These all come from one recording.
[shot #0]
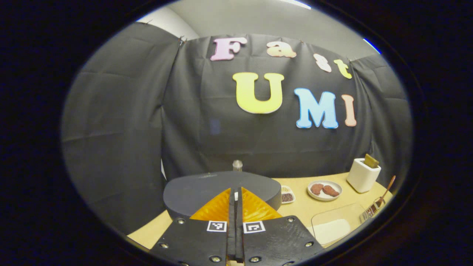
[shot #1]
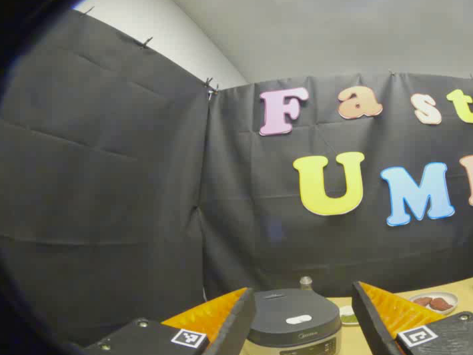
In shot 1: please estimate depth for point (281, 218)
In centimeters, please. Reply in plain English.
The camera's distance to point (281, 218) comes out to 101.0 cm.
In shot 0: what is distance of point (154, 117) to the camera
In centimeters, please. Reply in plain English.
The z-distance from the camera to point (154, 117) is 70.0 cm.
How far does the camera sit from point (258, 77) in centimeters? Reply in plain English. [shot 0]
The estimated depth of point (258, 77) from the camera is 73.1 cm.
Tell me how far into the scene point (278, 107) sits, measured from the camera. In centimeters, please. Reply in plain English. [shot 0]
Looking through the camera, point (278, 107) is about 72.0 cm away.
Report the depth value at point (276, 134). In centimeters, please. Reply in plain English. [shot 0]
By my estimate, point (276, 134) is 73.6 cm from the camera.
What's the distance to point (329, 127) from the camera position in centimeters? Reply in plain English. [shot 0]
The depth of point (329, 127) is 68.5 cm.
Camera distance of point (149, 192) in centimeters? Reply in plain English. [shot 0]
Looking through the camera, point (149, 192) is about 57.5 cm away.
